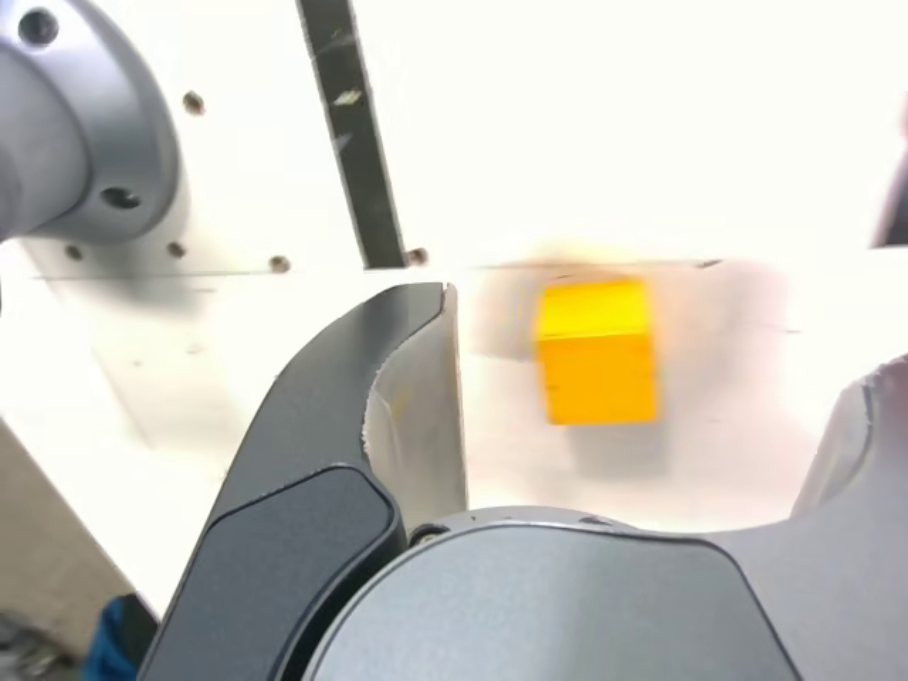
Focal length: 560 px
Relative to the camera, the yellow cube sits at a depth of 19.0 centimeters.
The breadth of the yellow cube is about 3.9 centimeters.
